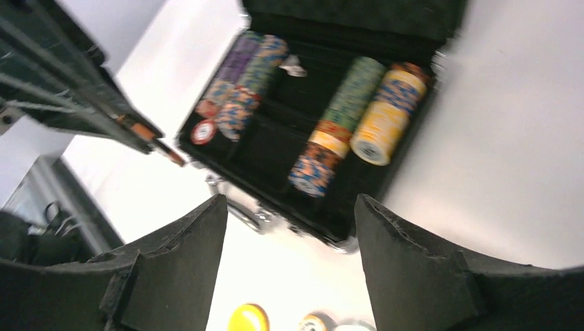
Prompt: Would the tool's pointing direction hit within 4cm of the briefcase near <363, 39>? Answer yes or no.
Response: no

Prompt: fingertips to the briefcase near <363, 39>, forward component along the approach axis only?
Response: 23.7cm

